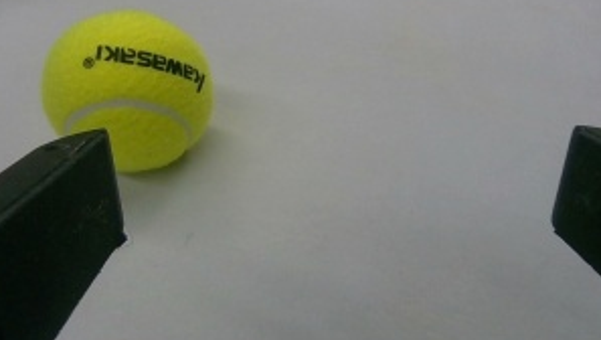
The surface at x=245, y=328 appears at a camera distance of 14.1 centimetres.
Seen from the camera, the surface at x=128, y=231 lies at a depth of 17.3 centimetres.
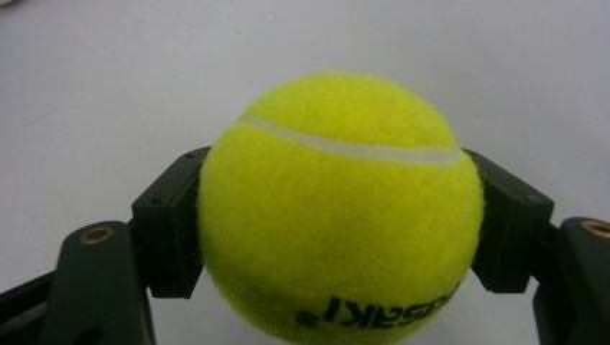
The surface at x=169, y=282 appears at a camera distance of 7.7 centimetres.
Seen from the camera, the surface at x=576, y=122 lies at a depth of 16.1 centimetres.
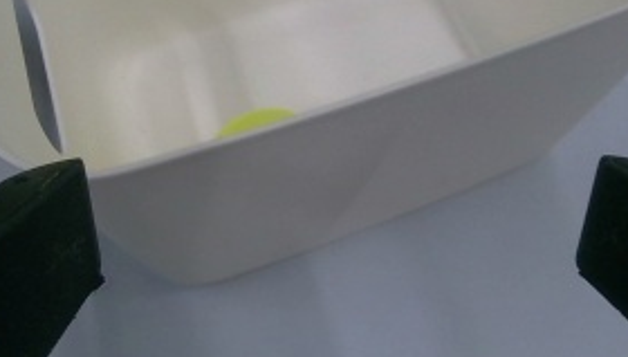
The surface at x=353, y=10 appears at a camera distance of 32.9 centimetres.
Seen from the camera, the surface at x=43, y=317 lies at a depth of 7.2 centimetres.
